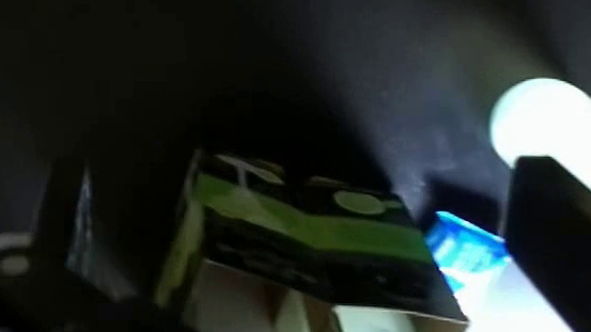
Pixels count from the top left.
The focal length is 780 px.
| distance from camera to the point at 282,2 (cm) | 38.2 |
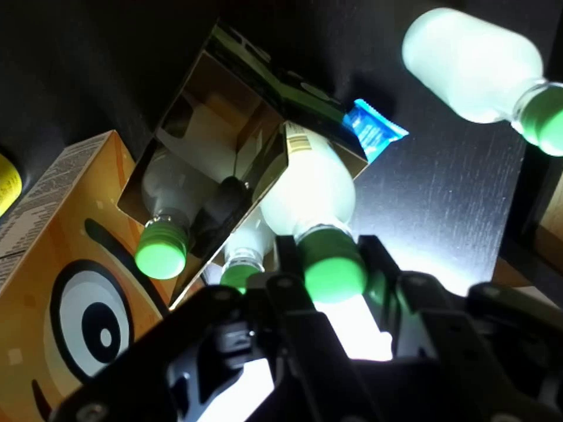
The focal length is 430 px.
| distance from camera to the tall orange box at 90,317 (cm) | 23.4 |
